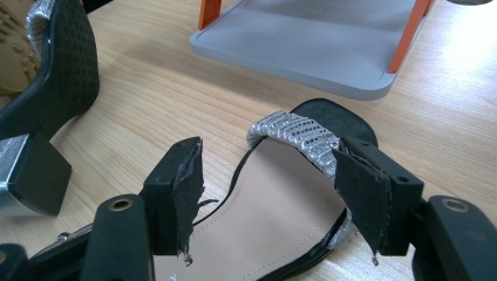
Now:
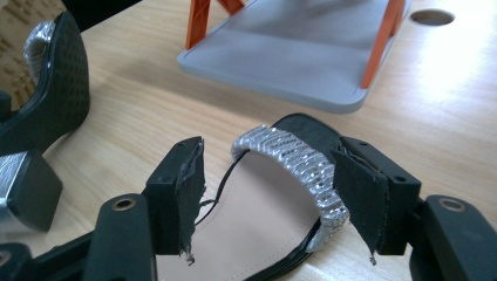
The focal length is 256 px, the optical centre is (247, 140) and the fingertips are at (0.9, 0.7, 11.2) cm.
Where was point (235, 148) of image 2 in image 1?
[251, 134]
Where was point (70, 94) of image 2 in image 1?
[76, 74]
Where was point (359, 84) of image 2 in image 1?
[386, 69]
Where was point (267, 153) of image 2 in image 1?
[289, 141]
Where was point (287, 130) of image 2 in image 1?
[308, 116]
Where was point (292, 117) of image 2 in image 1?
[313, 102]
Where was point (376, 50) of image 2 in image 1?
[408, 32]
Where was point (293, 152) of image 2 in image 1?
[317, 141]
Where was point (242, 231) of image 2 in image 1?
[258, 223]
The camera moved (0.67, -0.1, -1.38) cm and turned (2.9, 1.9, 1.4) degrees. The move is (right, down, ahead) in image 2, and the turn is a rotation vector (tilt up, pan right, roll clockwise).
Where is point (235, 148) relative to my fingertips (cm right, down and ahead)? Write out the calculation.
Same point in image 1: (251, 134)
Lens distortion: small
With the camera's turn undone = (251, 134) rotated by (-2.9, -1.9, -1.4) degrees = (243, 147)
Shift in x = 243 - 235 = 8 px, too small to triangulate
Depth ≈ 20.4 cm
Right of the camera = (x - centre x) × depth / focal length = (235 - 247) × 20.4 / 256 = -1.0 cm
Down from the camera = (y - centre y) × depth / focal length = (148 - 140) × 20.4 / 256 = 0.6 cm
Offset = (right, down, depth) - fingertips = (-1.0, 0.6, 20.4) - (0.9, 0.7, 11.2) = (-1.9, -0.1, 9.2) cm
Would the fingertips close on that exact spot? no
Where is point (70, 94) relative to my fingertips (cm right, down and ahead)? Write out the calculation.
Same point in image 1: (76, 74)
Lens distortion: small
With the camera's turn undone = (76, 74) rotated by (-2.9, -1.9, -1.4) degrees = (64, 91)
Shift in x = 64 - 70 = -6 px, too small to triangulate
Depth ≈ 27.0 cm
Right of the camera ≈ -18.9 cm
Down from the camera ≈ -4.9 cm
Offset = (right, down, depth) - fingertips = (-18.9, -4.9, 27.0) - (0.9, 0.7, 11.2) = (-19.8, -5.6, 15.8) cm
Would the fingertips close on that exact spot? no
